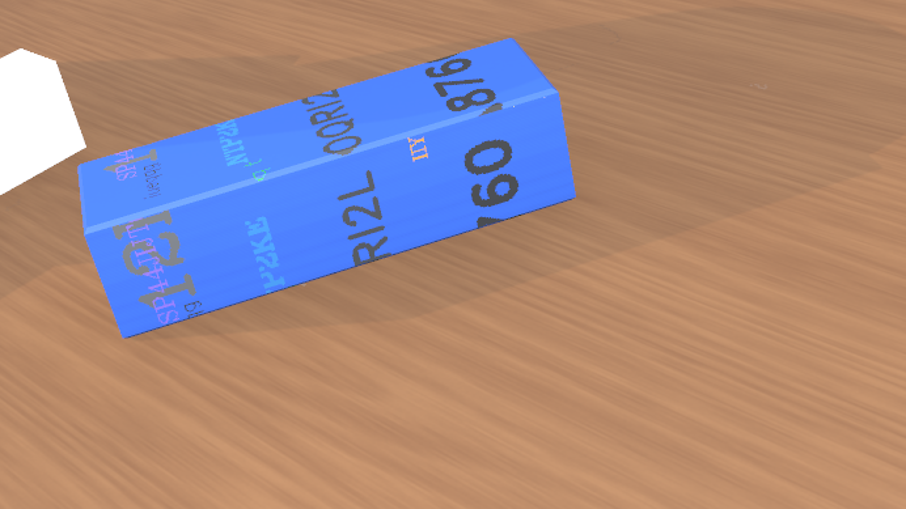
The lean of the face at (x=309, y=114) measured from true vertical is 90°.
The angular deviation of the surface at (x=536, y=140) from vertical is 0°.
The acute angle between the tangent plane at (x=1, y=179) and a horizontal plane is 90°.
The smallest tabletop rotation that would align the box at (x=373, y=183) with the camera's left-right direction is 16°.
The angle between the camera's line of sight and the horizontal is 33°.
